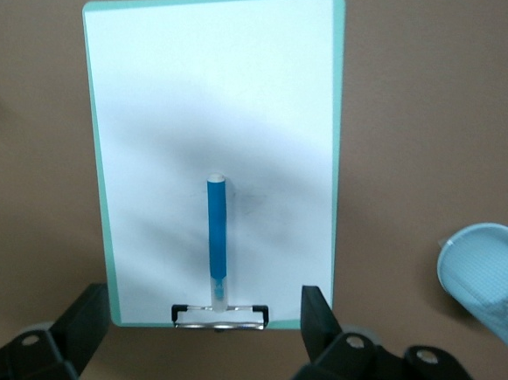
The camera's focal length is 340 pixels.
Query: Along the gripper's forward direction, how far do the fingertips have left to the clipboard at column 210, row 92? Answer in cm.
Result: 14.8 centimeters
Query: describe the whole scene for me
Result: The camera looks down at a plain brown surface holding a teal-edged clipboard with white paper, its metal clip toward the bottom of the view. A blue pen or marker with a clear end rests on the paper near the clip. A light blue object with a mesh-like texture is partly visible at the right, and two black gripper fingers reach in from the bottom.
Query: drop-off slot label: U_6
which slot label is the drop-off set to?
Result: U_6
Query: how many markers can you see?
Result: There is one marker.
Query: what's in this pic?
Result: A blue marker lies on a clipboard with white paper, with a light blue mesh-textured object at the right edge and black gripper fingers at the bottom.
